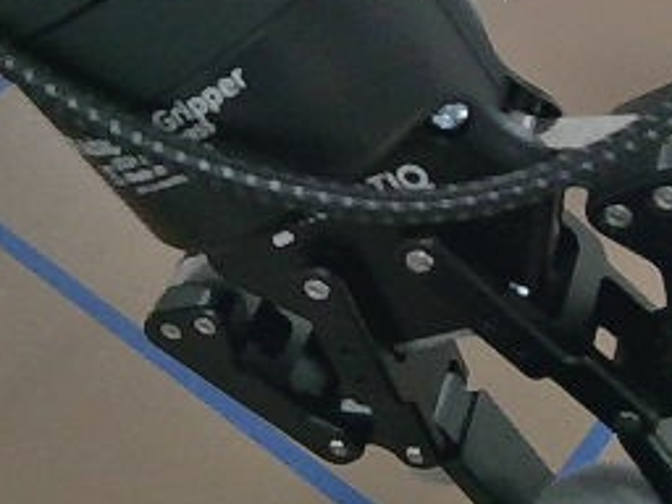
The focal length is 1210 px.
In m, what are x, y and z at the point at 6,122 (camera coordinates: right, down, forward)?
(-0.185, -0.074, 0.695)

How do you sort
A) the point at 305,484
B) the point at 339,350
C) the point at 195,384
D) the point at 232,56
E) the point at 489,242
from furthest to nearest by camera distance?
1. the point at 195,384
2. the point at 305,484
3. the point at 339,350
4. the point at 489,242
5. the point at 232,56

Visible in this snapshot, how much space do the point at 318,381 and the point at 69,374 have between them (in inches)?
13.30

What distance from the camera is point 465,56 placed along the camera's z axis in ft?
0.69

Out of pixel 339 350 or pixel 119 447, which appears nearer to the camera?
pixel 339 350

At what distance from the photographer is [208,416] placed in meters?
0.57

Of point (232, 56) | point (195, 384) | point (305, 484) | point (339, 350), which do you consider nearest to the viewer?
point (232, 56)

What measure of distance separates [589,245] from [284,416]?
0.08 m

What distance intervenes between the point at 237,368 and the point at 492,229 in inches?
2.94

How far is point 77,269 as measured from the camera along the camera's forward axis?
0.63 metres

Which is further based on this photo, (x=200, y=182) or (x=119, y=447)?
(x=119, y=447)

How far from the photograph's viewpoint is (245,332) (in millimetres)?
269

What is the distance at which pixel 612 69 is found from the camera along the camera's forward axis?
683 millimetres

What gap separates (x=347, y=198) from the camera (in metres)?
0.20

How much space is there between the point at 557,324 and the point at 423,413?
43 mm

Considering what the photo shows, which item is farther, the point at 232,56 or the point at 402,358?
the point at 402,358

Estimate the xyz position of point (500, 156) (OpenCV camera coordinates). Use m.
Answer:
(0.028, -0.017, 0.209)

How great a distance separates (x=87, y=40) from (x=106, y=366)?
0.41m

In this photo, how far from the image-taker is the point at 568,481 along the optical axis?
0.27 metres

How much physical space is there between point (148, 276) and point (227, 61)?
1.418 ft

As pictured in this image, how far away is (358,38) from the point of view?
200 mm

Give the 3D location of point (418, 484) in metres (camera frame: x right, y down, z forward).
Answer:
(0.037, 0.101, 0.539)

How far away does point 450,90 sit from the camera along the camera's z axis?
0.21 metres
